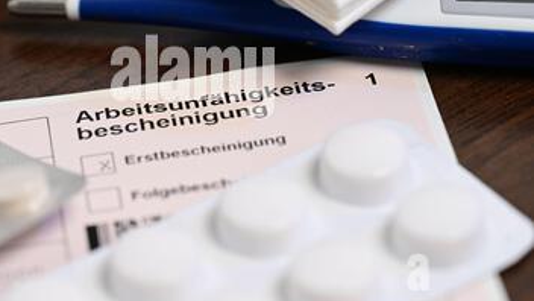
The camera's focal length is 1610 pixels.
Comparing the spot at pixel (75, 67) and the spot at pixel (340, 213), the more distant object is the spot at pixel (75, 67).
Measured from the camera, the white pill in blister at (332, 275) is 0.217 m away.
Measured point to point, the white pill in blister at (332, 275) and the doctor's sick note form at (181, 151) are 0.039 m apart.
From the viewpoint of this photo, the doctor's sick note form at (181, 151) is 0.247 m away.
The distance from the camera to the spot at pixel (454, 133) is 0.246 m.
Between the spot at pixel (75, 67) and the spot at pixel (454, 133), the distance is 0.065 m.
Going straight from the spot at pixel (475, 128) to the spot at pixel (340, 213) covers 0.032 m.
